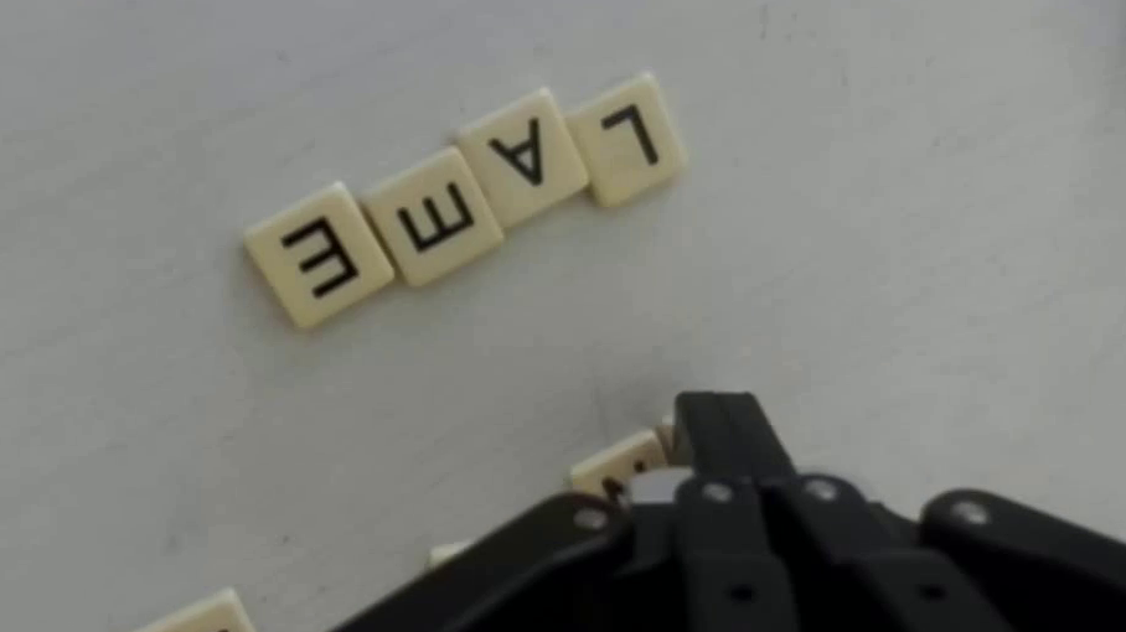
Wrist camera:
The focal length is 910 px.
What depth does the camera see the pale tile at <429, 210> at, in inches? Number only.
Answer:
6
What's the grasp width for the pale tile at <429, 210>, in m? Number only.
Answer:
0.02
